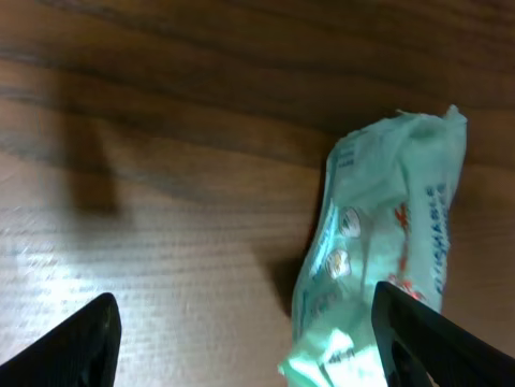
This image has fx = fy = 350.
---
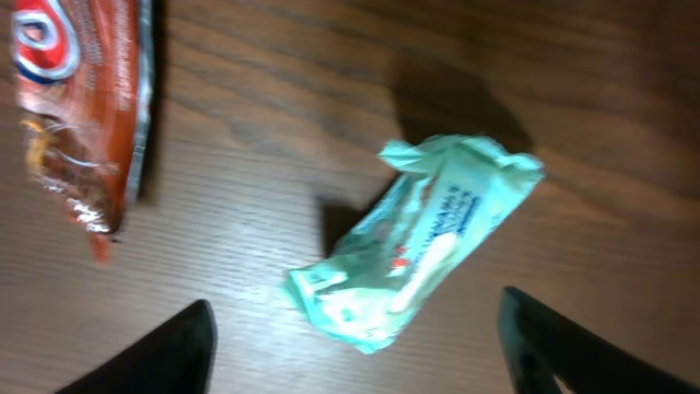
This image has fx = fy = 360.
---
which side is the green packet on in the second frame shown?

right

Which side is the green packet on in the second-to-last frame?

right

